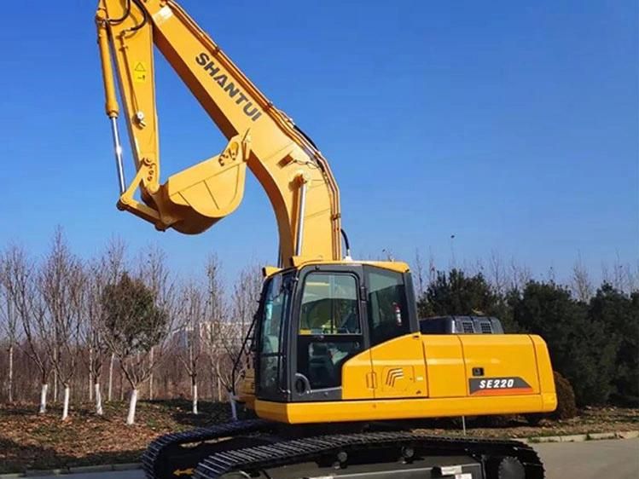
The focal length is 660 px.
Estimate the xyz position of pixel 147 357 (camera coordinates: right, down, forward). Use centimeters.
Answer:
(-472, 324, 1799)

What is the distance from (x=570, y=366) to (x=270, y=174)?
12598mm

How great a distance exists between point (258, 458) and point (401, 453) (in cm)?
153

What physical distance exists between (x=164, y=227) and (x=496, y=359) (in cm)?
390

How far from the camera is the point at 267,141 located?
8.16m

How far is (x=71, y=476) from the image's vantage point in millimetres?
10440

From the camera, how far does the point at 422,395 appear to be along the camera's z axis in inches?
253

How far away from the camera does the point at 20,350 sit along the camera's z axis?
66.6 ft

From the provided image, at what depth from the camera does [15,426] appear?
1465cm

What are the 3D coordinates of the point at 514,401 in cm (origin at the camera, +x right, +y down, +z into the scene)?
(202, 168, 680)

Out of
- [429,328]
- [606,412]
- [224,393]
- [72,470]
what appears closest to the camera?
[429,328]

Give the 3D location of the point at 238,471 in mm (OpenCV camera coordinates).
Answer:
(-716, 2055, 5797)

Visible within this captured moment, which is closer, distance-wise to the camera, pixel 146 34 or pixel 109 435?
pixel 146 34

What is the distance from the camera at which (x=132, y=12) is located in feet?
26.3

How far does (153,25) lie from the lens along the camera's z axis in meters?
8.19

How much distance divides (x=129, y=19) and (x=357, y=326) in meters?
4.72

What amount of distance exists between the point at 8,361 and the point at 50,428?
676 centimetres

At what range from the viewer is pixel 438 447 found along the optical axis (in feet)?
22.1

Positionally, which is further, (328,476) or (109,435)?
(109,435)

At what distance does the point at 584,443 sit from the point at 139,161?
10.3 m

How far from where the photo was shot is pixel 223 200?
24.6ft

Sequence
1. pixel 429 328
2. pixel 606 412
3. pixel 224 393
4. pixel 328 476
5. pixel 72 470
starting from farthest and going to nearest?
1. pixel 224 393
2. pixel 606 412
3. pixel 72 470
4. pixel 429 328
5. pixel 328 476

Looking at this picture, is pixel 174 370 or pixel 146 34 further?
pixel 174 370
